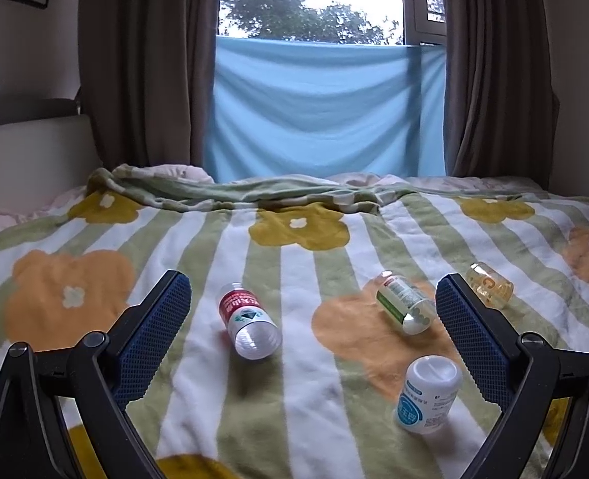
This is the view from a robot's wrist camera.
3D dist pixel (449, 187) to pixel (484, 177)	259 mm
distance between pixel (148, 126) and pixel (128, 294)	765 mm
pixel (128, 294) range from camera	499 mm
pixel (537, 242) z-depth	588 mm
